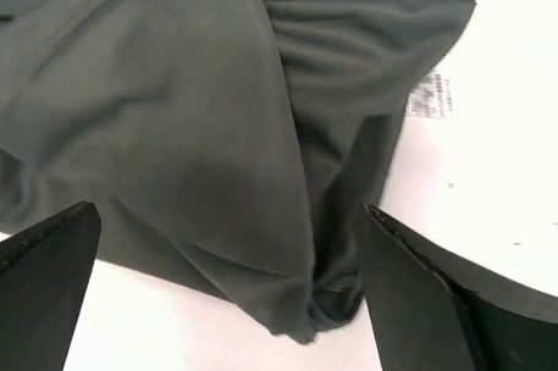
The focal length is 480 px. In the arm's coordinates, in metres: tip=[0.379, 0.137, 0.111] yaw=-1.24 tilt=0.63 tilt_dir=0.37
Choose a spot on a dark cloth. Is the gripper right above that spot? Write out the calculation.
Dark cloth: at (187, 49)
Where the gripper would land: (239, 144)
Error right in the image ≈ -0.025 m
Error up in the image ≈ 0.048 m
Image right, in the arm's axes = (cos(yaw), sin(yaw)) = (cos(-1.24), sin(-1.24)) = (0.325, -0.946)
Image up, in the arm's axes = (-sin(yaw), cos(yaw)) = (0.946, 0.325)
Move = error right × image right + error up × image up = -0.025 × (0.325, -0.946) + 0.048 × (0.946, 0.325) = (0.037, 0.039) m
New position = tip + move = (0.379, 0.137) + (0.037, 0.039) = (0.416, 0.176) m
Length of the move = √(0.037² + 0.039²) = 0.054 m
Lined up (within 0.02 m)? 0.054 ≥ 0.02, so no
